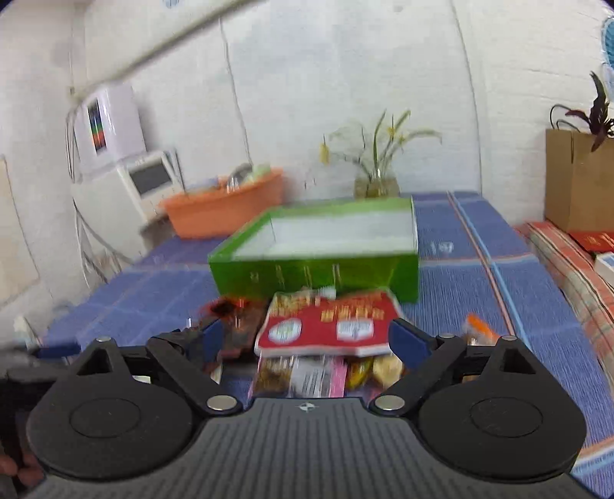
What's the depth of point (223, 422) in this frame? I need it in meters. 0.049
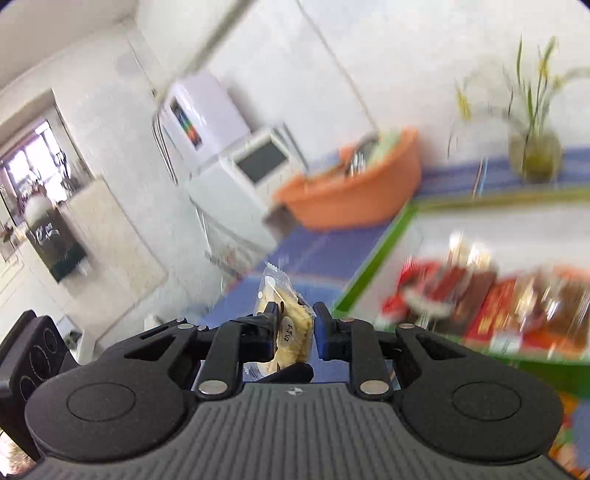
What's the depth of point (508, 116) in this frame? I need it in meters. 0.315
